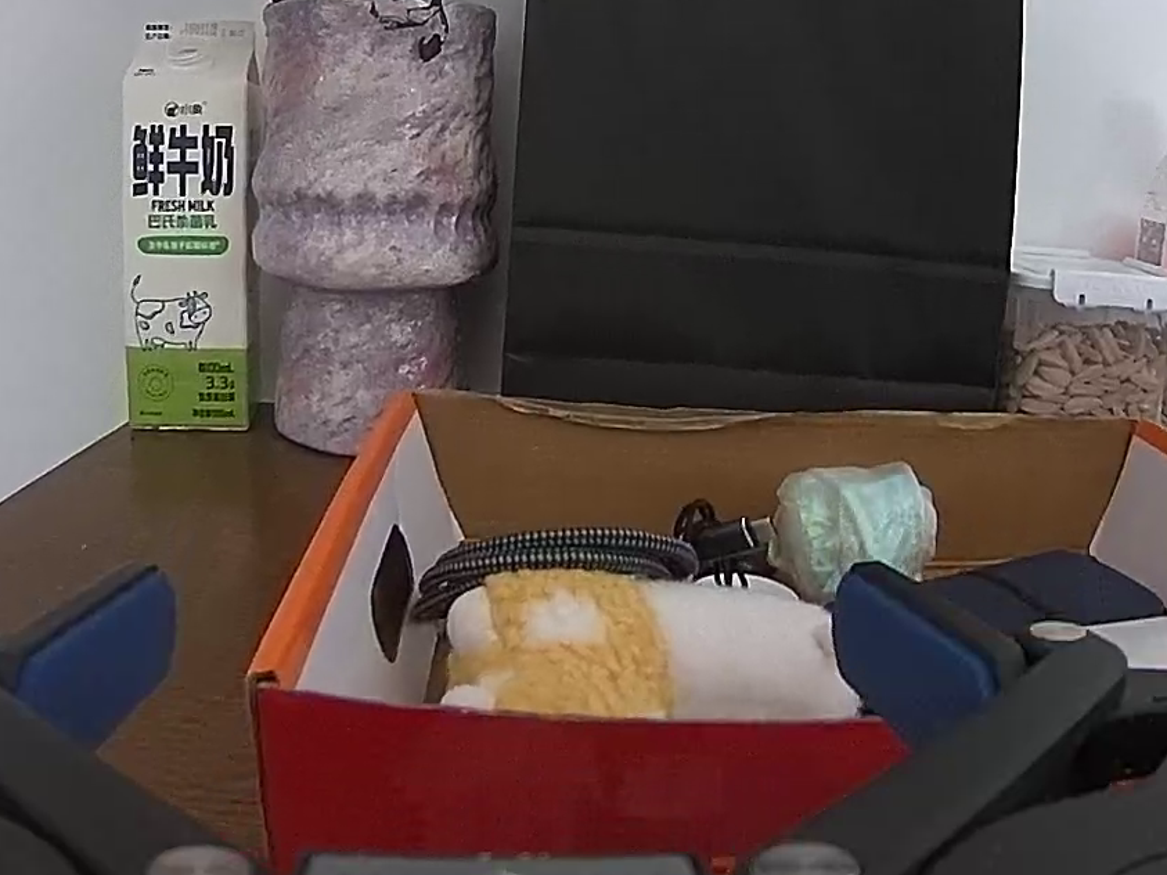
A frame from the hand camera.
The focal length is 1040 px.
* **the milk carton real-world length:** 23.2 cm
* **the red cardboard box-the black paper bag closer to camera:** the red cardboard box
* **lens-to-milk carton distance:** 54.5 cm
